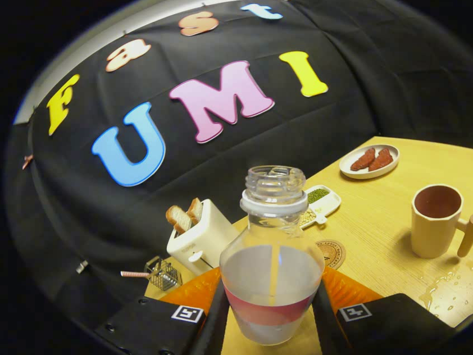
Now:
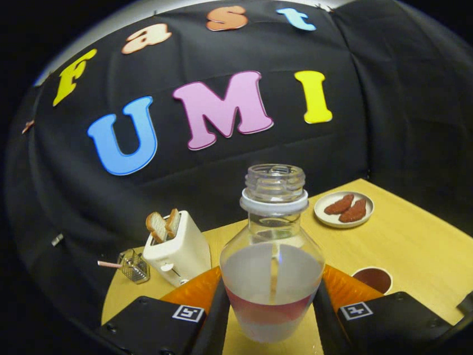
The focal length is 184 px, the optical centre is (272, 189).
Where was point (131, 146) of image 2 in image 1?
[139, 153]
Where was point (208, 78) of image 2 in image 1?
[199, 74]
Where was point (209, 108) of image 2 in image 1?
[208, 100]
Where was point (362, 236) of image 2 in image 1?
[399, 179]
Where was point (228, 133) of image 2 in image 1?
[233, 120]
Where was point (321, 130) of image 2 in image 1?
[321, 102]
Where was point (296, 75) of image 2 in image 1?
[281, 57]
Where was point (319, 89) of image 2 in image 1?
[306, 65]
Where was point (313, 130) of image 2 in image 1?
[314, 102]
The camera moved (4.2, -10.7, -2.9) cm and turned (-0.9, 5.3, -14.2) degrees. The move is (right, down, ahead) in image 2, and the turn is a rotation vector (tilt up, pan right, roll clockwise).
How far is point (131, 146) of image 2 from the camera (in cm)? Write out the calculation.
In image 1: (139, 153)
Lens distortion: too large to triangulate
Depth by eye: about 53.4 cm
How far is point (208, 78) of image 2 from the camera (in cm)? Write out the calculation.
In image 1: (199, 74)
Lens distortion: too large to triangulate
Depth by eye: about 56.2 cm
